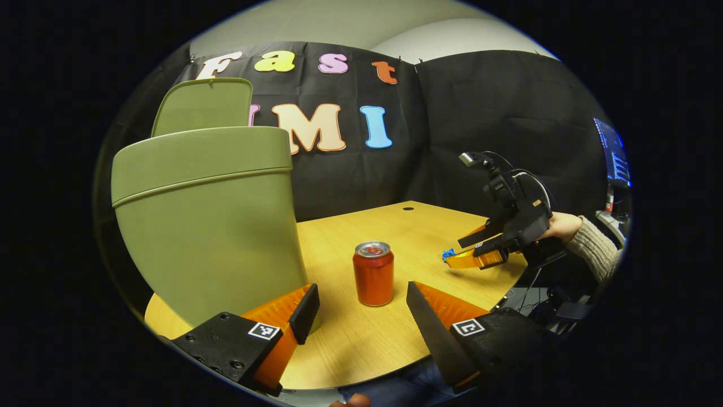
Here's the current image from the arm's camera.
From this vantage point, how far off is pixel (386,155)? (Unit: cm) The camera is 90.4 centimetres from pixel (386,155).
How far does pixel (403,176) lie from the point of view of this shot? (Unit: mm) 958 millimetres from the camera.
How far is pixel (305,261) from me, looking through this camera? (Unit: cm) It's 40.2 centimetres away.
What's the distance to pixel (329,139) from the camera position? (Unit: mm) It's 779 millimetres away.
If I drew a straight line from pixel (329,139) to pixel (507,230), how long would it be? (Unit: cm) That's roughly 79.3 centimetres.
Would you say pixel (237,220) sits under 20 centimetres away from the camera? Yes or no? yes
